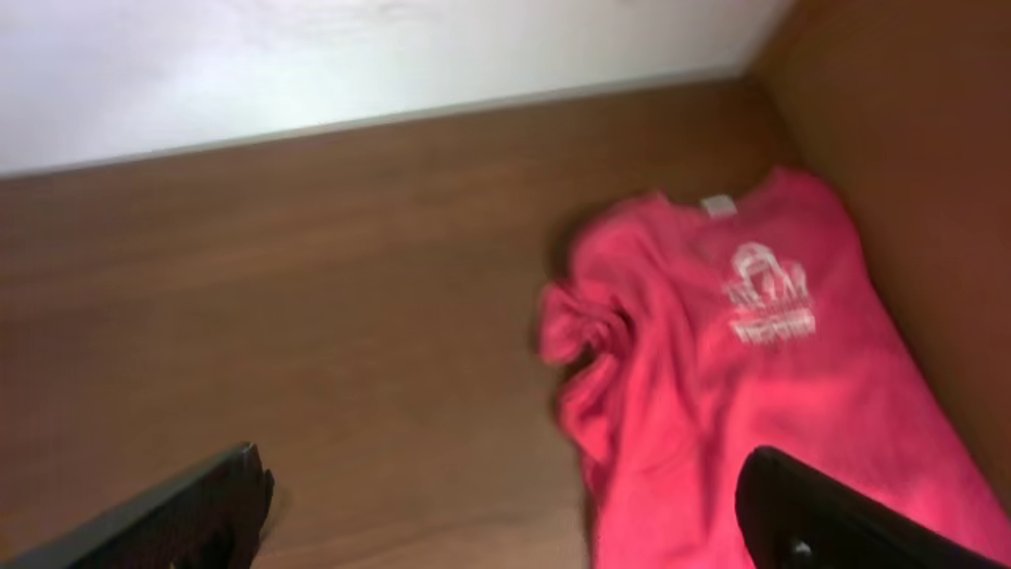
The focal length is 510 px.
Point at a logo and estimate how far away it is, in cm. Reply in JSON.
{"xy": [766, 291], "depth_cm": 51.2}
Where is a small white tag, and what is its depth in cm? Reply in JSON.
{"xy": [717, 204], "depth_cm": 56.6}
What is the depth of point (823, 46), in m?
0.555
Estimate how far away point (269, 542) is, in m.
0.394
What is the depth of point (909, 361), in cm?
51.6
